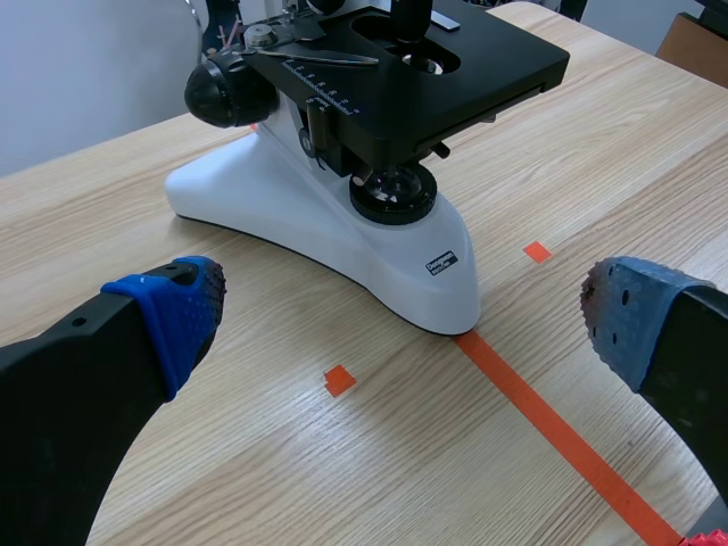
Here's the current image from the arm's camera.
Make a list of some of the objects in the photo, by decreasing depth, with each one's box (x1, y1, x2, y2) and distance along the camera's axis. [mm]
1. brown cardboard box: [656, 14, 728, 88]; 958 mm
2. orange tape square: [523, 241, 553, 264]; 409 mm
3. orange tape strip: [324, 365, 356, 397]; 329 mm
4. orange tape strip: [454, 331, 682, 546]; 277 mm
5. white and black microscope: [166, 0, 569, 334]; 221 mm

